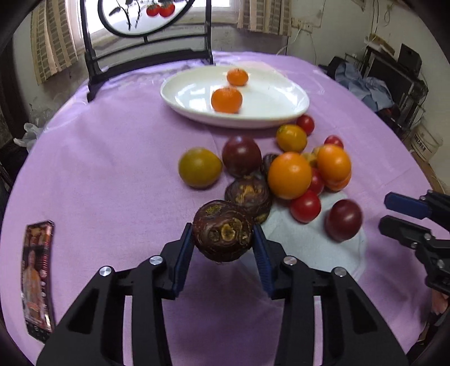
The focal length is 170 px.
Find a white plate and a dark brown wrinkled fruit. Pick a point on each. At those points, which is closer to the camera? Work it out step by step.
White plate: at (274, 100), depth ≈ 28.5 cm
Dark brown wrinkled fruit: at (222, 230), depth ≈ 10.5 cm
Depths: 10.5 < 28.5
Answer: dark brown wrinkled fruit
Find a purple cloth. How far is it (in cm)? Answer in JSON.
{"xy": [100, 173], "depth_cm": 17.7}
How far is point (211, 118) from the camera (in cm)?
19.4
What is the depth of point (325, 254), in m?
0.133
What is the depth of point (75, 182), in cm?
16.7
